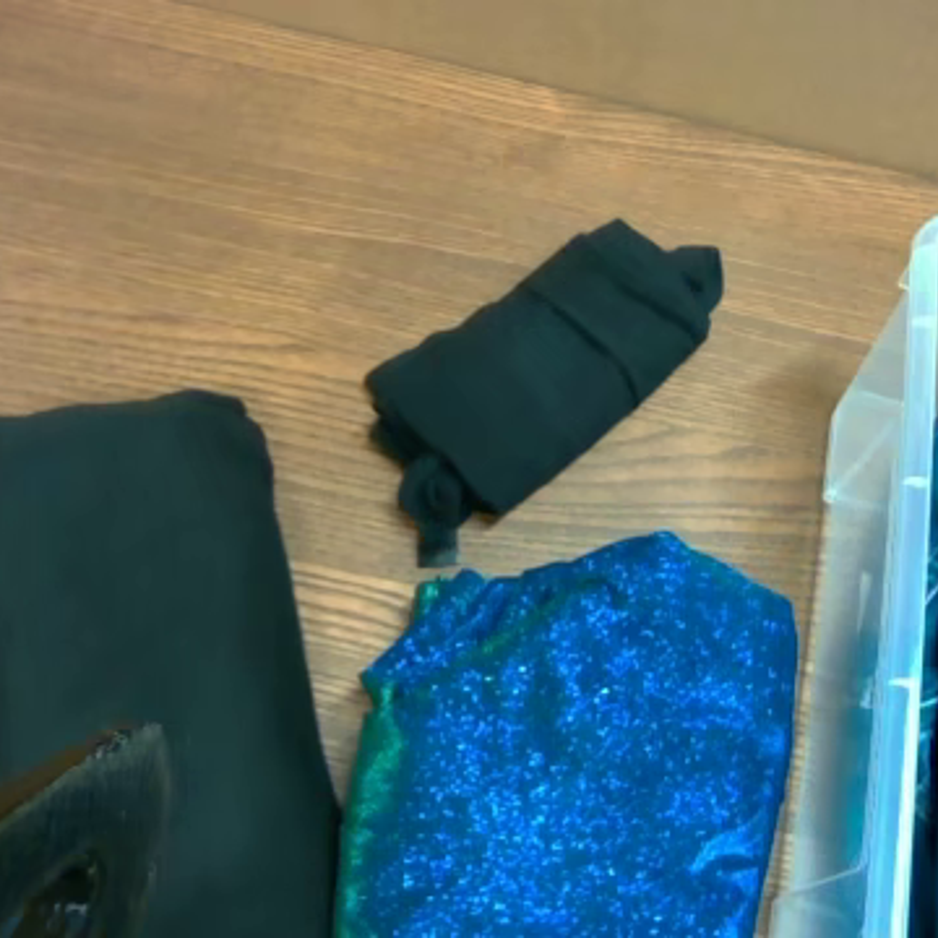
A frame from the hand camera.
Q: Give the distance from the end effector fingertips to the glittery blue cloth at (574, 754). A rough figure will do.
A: roughly 236mm
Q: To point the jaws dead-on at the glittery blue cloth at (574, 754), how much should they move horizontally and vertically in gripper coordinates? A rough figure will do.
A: right 2mm, then down 165mm
